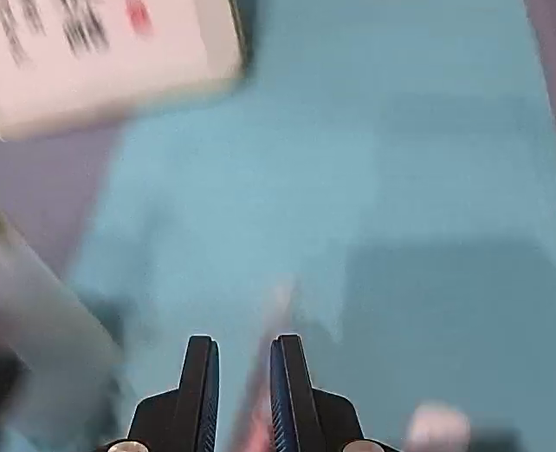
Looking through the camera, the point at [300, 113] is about 302 mm away.
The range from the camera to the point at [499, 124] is 274 mm.
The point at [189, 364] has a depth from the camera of 105 mm.
